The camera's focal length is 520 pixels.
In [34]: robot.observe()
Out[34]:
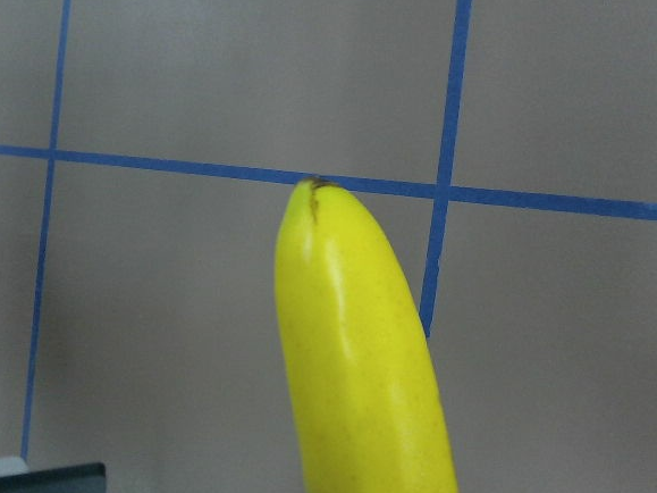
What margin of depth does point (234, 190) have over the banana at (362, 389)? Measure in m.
0.30 m.
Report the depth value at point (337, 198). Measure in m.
0.15 m.
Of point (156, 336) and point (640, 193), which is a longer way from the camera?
Point (156, 336).
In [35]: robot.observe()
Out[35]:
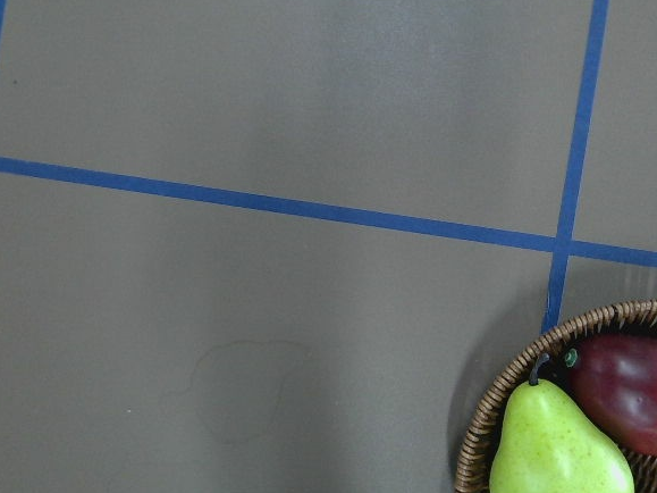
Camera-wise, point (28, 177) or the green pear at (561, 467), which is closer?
The green pear at (561, 467).
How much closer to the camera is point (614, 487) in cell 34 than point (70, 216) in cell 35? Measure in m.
0.05 m.
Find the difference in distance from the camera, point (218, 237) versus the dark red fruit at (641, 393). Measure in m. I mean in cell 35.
0.08 m.
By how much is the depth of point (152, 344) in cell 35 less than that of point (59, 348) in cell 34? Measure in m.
0.17 m.
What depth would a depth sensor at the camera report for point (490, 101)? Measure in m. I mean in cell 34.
0.34 m.
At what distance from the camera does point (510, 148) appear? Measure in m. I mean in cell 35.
0.34 m.
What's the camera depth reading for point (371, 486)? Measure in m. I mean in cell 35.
0.35 m.
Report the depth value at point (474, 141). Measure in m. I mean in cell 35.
0.34 m.
